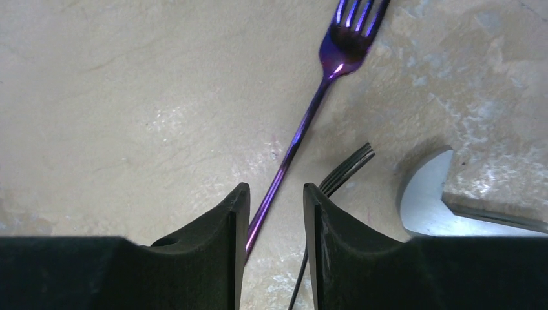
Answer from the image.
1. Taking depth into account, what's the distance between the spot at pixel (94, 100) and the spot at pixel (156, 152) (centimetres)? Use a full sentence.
Taking depth into account, the spot at pixel (94, 100) and the spot at pixel (156, 152) are 6.4 centimeters apart.
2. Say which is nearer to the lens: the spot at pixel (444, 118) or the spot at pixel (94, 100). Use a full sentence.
Between the spot at pixel (444, 118) and the spot at pixel (94, 100), the lens is nearest to the spot at pixel (444, 118).
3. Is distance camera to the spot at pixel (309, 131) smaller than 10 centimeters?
No
